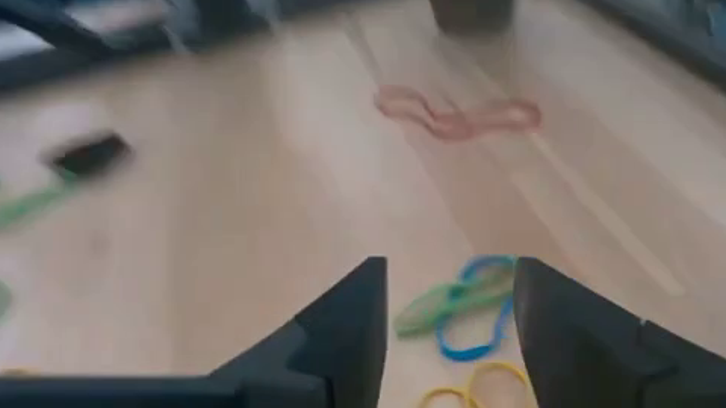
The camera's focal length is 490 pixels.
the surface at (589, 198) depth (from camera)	0.315 m.
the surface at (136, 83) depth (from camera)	0.542 m.
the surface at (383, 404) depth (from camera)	0.244 m.
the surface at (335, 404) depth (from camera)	0.068 m.
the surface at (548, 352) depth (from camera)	0.087 m.
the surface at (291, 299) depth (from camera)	0.301 m.
